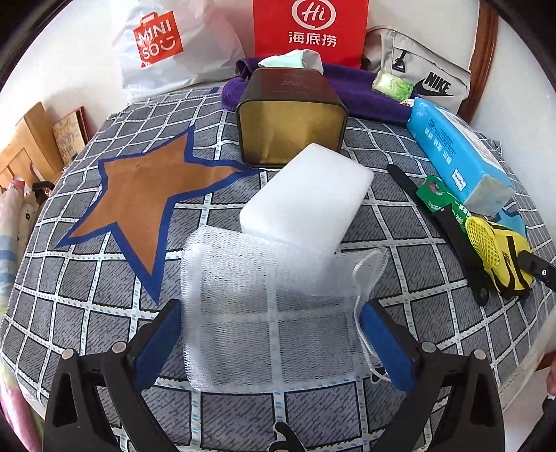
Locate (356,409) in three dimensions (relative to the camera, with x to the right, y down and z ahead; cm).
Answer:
(4.2, 8.7, 7.9)

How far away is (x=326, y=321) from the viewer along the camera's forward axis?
0.349 ft

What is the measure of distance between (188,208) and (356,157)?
0.156m

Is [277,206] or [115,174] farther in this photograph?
[115,174]

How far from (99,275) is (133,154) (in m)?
0.143

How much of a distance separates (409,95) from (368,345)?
16.70 inches

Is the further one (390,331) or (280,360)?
(280,360)

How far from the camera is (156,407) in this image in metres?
0.075

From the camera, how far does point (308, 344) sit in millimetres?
100

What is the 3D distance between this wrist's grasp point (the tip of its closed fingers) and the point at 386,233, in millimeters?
90

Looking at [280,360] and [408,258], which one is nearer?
[280,360]

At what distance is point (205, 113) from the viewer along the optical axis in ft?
0.754

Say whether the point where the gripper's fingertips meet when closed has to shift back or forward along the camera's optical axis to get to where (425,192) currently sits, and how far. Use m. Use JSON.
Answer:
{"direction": "forward", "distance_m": 0.024}

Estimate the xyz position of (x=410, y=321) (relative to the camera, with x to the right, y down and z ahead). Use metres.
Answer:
(0.083, 0.049, 0.106)

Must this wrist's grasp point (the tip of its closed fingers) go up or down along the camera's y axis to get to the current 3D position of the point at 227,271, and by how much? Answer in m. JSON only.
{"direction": "up", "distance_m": 0.018}

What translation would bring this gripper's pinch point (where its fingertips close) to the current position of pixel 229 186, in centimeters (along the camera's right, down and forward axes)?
(-3.4, -7.7, 2.7)

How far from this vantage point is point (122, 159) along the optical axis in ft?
0.591

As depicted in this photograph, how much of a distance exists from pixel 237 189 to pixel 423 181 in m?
0.182

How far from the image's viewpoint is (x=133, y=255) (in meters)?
0.123

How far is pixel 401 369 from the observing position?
6.0 centimetres

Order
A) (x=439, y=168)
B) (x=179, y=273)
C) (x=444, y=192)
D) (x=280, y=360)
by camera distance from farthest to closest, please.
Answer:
(x=439, y=168) → (x=444, y=192) → (x=179, y=273) → (x=280, y=360)

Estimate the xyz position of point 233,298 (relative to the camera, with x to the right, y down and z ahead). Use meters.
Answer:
(-0.022, 0.031, 0.112)

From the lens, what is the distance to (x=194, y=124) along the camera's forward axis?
0.707 ft

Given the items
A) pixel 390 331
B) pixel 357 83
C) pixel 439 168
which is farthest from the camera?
pixel 357 83

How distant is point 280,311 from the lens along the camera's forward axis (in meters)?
0.109

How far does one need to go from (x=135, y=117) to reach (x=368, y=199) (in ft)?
1.128

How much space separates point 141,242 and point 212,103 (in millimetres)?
225
